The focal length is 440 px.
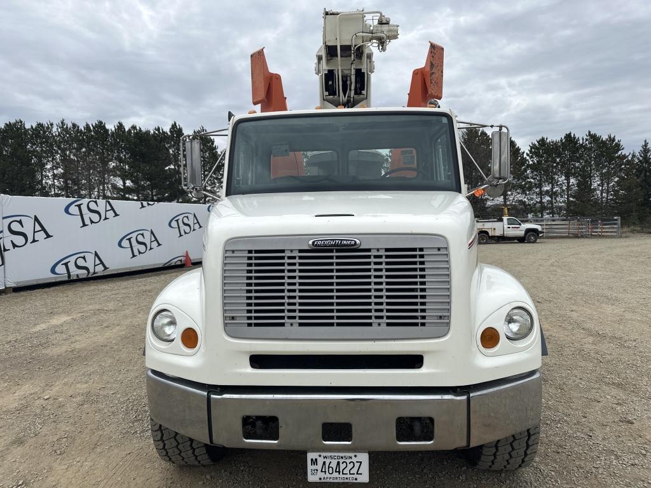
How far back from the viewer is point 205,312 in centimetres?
245

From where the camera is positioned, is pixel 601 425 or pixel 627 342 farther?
pixel 627 342

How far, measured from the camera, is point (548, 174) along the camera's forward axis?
145 feet

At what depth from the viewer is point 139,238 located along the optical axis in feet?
45.8

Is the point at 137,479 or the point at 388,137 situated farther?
the point at 388,137

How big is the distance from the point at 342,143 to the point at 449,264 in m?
1.62

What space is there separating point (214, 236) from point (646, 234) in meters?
44.4

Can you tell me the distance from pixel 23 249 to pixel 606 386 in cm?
1202

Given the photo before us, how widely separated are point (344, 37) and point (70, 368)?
594cm

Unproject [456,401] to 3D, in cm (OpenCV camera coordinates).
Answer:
(67, 80, 223)

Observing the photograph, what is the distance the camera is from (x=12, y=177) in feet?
119

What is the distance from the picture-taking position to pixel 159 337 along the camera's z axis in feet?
8.36

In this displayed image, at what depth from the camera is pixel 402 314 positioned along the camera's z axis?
7.65ft

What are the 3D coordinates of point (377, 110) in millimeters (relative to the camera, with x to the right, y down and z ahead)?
(430, -1097, 3590)

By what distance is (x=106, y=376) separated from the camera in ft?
15.5

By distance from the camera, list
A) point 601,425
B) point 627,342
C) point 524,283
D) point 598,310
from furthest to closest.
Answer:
point 524,283, point 598,310, point 627,342, point 601,425

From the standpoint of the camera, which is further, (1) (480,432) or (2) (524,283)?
(2) (524,283)

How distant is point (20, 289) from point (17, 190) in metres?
31.4

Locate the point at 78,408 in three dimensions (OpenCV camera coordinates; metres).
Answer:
(-2.22, 1.48, 3.94)

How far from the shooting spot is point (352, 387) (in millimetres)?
2336

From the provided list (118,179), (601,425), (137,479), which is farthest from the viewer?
(118,179)

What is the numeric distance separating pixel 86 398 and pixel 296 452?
2.32m

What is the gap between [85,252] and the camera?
1216 centimetres
